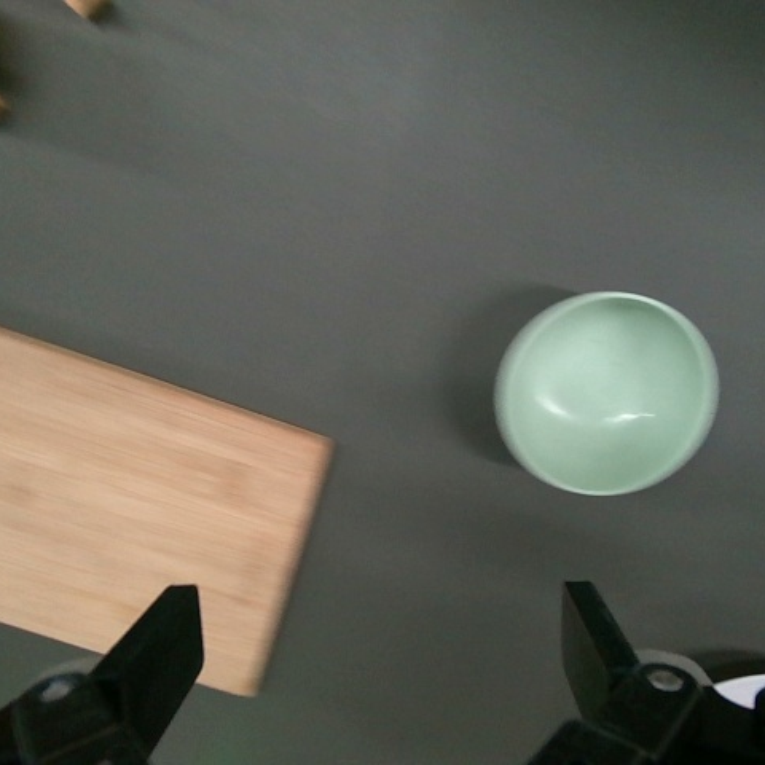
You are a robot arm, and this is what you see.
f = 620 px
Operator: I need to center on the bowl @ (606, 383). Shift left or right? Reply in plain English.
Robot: Right!
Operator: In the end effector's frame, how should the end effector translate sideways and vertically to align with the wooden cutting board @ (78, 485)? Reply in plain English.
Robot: The gripper should go 25.1 cm to the left and 3.7 cm down.
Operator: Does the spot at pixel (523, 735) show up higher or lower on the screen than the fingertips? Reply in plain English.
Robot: The spot at pixel (523, 735) is lower in the photo.
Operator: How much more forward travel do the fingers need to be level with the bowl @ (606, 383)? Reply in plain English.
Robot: 28.3 cm in the pointing direction.
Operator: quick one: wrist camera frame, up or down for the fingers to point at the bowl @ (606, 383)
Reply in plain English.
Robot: Up, in the camera frame.
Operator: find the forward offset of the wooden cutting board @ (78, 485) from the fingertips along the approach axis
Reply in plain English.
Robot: Roughly 29.9 cm.
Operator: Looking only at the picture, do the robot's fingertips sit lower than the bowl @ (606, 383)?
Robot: Yes.
